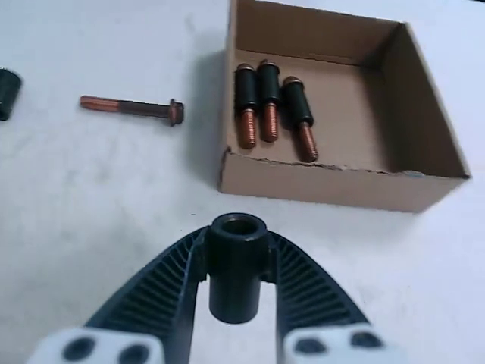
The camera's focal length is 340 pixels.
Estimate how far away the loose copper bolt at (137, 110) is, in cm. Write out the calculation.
True span ≈ 7.2 cm
Endpoints: (85, 108), (183, 113)
Apparent span = √((183 − 85)² + (113 − 108)²) = 98 px
Distance from the camera = focal length × true span / apparent span = 340 × 7.2 / 98 = 25.0 cm
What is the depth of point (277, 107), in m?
0.266
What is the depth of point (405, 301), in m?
0.215
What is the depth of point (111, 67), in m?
0.276
